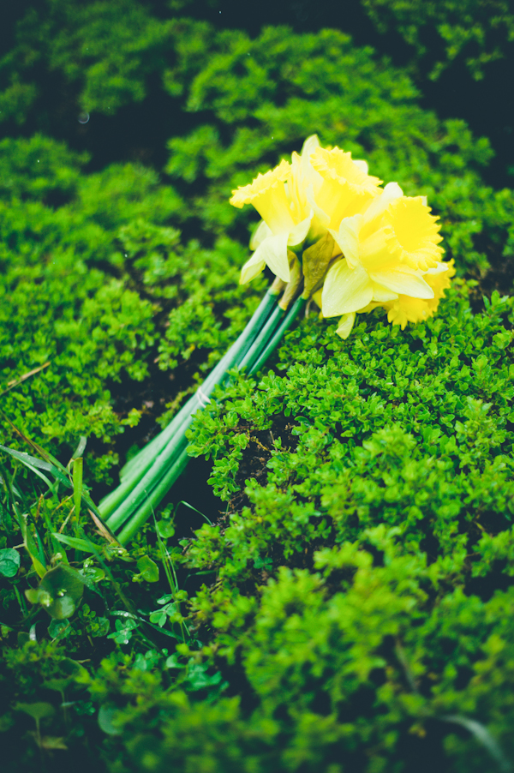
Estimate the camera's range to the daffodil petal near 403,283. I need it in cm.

About 27.2 centimetres

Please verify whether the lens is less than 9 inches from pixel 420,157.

No

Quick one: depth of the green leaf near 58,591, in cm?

About 26.9 centimetres

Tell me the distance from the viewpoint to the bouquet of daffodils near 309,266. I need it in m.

About 0.285 metres

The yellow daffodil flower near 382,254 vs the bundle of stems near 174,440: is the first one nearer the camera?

Yes

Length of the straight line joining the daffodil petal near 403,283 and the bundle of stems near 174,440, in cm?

About 16.9 centimetres

